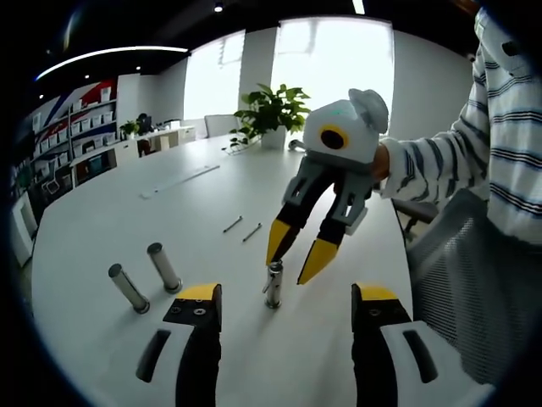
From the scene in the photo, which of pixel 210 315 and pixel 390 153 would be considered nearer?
pixel 210 315

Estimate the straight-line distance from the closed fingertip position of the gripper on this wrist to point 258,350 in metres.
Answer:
0.083

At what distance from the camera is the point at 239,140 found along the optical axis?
2.493 feet

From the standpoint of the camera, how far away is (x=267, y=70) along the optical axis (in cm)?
222.9

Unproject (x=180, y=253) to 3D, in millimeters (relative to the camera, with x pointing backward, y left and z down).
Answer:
(-229, 152, 68)

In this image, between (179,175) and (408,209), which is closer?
(179,175)

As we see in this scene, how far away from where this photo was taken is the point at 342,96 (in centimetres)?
205.6

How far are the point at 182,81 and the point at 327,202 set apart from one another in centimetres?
469.1

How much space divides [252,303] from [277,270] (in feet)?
0.222

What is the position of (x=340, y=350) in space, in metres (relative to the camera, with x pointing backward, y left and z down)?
(-0.131, -0.056, 0.142)

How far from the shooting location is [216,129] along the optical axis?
5.082ft

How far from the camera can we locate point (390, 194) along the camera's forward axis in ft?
0.761

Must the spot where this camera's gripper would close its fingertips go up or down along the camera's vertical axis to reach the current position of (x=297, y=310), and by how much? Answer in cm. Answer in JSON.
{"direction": "down", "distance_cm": 5.5}

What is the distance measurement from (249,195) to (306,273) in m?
0.290

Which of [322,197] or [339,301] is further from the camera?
[322,197]

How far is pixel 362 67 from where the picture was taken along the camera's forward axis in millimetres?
1732

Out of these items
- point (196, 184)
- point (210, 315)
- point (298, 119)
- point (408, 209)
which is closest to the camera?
point (210, 315)

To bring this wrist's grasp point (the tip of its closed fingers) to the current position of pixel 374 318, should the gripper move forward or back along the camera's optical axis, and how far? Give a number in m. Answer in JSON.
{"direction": "back", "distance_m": 0.049}

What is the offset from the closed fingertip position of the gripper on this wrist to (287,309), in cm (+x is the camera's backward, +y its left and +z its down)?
(-6.0, 0.0, 5.4)

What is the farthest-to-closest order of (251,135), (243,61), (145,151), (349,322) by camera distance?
(145,151), (243,61), (251,135), (349,322)

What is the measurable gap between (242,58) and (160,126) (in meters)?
2.124

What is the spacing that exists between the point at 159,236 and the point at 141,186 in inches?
11.69

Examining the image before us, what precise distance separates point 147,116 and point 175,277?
12.898 ft

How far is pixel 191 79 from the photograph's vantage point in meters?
2.911

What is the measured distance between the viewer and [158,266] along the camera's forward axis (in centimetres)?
14.9

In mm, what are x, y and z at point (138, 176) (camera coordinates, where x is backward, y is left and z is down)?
(-488, 527, -112)

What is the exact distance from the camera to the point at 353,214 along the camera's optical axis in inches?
6.47
